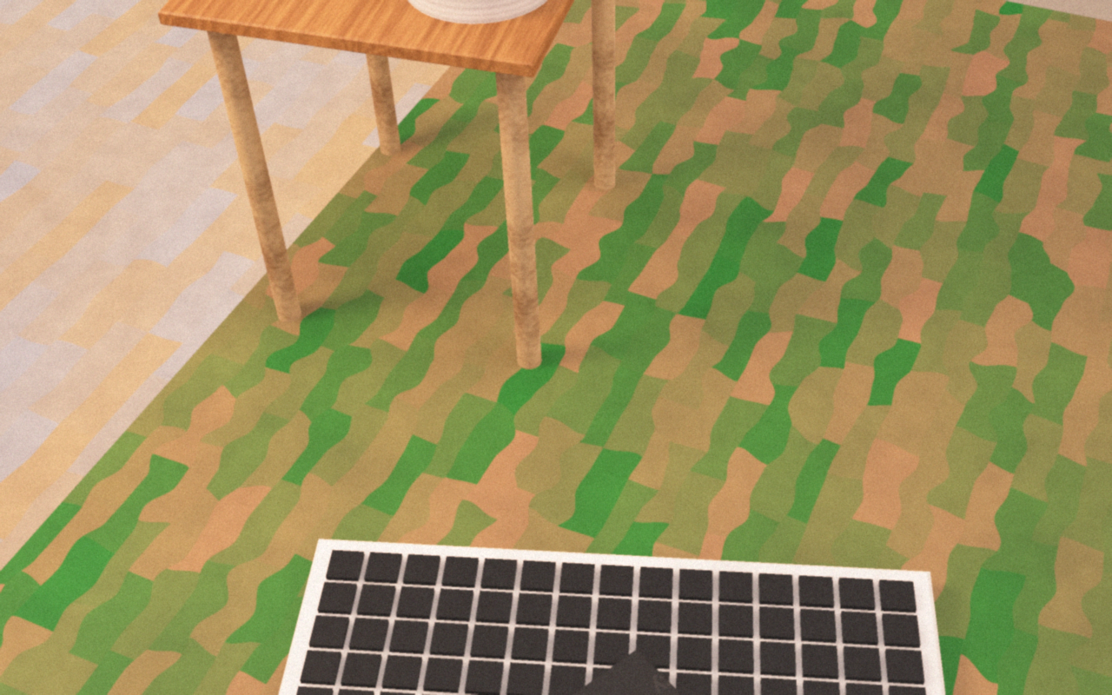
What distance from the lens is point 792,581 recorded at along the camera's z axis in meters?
0.648

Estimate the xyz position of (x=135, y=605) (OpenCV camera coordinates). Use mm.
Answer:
(-208, 128, 671)

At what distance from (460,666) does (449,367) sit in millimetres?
208

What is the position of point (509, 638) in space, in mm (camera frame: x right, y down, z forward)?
(-22, 136, 635)

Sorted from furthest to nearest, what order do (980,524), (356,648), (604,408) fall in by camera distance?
(604,408) → (980,524) → (356,648)

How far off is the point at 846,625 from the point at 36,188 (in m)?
1.872

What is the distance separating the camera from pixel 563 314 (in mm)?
806

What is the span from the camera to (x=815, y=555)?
2.228ft

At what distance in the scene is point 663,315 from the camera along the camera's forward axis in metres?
0.803

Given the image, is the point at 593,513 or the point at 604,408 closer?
the point at 593,513

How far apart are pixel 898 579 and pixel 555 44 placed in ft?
1.696

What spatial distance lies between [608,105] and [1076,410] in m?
0.327

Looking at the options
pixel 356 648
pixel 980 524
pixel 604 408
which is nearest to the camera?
pixel 356 648

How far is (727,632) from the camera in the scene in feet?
2.066

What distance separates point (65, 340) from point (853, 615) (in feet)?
5.097

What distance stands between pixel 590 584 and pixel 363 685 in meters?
0.116

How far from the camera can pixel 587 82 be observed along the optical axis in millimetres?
972

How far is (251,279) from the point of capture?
6.607ft

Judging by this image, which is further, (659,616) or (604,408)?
(604,408)

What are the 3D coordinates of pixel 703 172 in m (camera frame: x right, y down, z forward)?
(0.097, -0.115, 0.896)

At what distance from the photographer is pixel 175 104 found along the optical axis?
7.655 feet

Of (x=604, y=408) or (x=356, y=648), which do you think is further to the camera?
(x=604, y=408)

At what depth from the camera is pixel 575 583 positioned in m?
0.652
